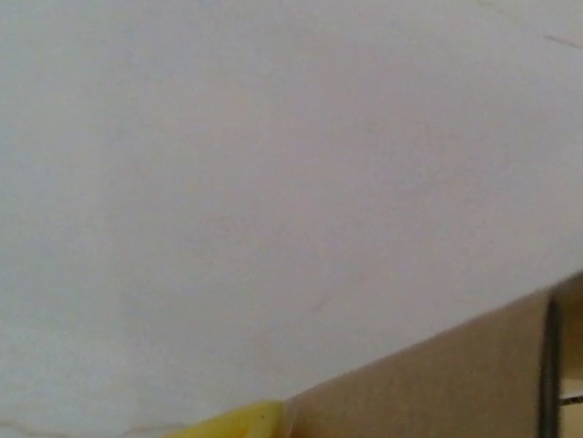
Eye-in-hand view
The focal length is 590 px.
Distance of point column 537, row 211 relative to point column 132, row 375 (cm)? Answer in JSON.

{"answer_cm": 17.2}

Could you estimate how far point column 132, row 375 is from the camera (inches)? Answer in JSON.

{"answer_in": 6.9}

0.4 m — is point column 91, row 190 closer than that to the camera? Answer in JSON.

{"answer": true}

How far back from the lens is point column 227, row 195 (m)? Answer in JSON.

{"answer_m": 0.206}

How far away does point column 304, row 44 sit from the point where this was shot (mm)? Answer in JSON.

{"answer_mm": 242}

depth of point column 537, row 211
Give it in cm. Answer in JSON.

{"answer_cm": 24.2}

